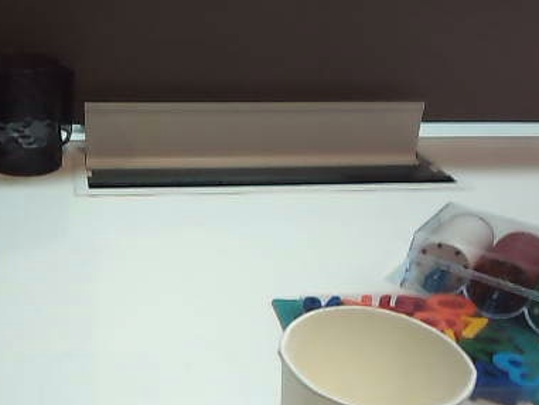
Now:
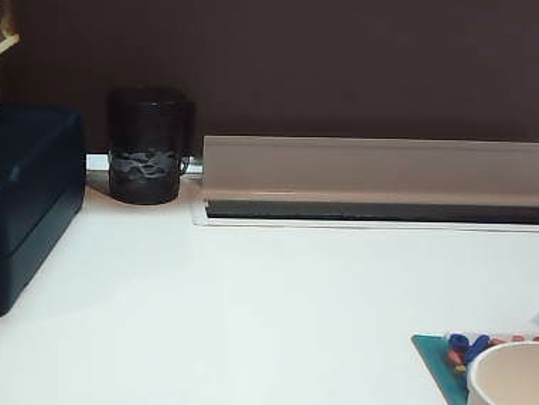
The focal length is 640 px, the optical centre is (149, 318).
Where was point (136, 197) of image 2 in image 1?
[15, 168]
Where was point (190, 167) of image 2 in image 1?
[73, 135]
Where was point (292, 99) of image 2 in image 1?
[171, 64]
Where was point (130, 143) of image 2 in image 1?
[5, 112]
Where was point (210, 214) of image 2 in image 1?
[91, 184]
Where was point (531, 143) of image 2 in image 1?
[402, 102]
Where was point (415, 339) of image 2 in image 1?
[274, 303]
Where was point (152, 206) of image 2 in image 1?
[33, 176]
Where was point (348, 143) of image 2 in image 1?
[228, 108]
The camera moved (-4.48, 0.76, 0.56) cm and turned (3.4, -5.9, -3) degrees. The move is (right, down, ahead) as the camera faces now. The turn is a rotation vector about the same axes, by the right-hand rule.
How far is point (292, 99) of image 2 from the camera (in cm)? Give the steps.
In image 1: (171, 64)
Lens distortion: small
Corrected for the turn = (171, 64) rotated by (-3.4, 5.9, 3) degrees = (248, 108)
Disparity in x = 248 − 292 = -44 px
Pixels from centre = 248 − 149 = 99 px
Depth = (focal length × move right − pixels from centre × move ahead) ÷ disparity = (640 × (-4.48) − 99 × 0.56) ÷ (-44) = (-2867.2 − 55.44) ÷ (-44) = -2922.64 ÷ (-44) = 66.4 cm
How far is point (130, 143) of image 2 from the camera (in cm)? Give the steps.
In image 1: (5, 112)
Lens distortion: small
Corrected for the turn = (5, 112) rotated by (-3.4, 5.9, 3) degrees = (84, 151)
Disparity in x = 84 − 130 = -46 px
Pixels from centre = 84 − 149 = -65 px
Depth = (focal length × move right − pixels from centre × move ahead) ÷ disparity = (640 × (-4.48) − (-65) × 0.56) ÷ (-46) = (-2867.2 − (-36.4)) ÷ (-46) = -2830.8 ÷ (-46) = 61.5 cm
